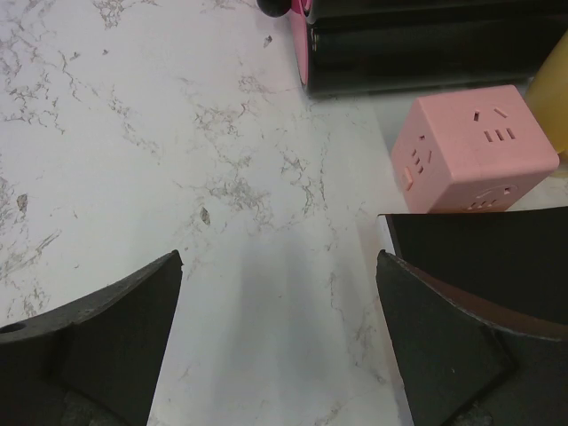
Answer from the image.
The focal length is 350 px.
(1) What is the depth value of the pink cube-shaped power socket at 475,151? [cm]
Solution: 17.9 cm
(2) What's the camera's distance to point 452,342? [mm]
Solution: 85 mm
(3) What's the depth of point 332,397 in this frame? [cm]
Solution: 18.1 cm
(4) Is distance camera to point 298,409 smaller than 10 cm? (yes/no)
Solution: No
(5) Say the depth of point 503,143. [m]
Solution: 0.180 m
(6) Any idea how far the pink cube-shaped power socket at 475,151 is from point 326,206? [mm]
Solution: 93 mm
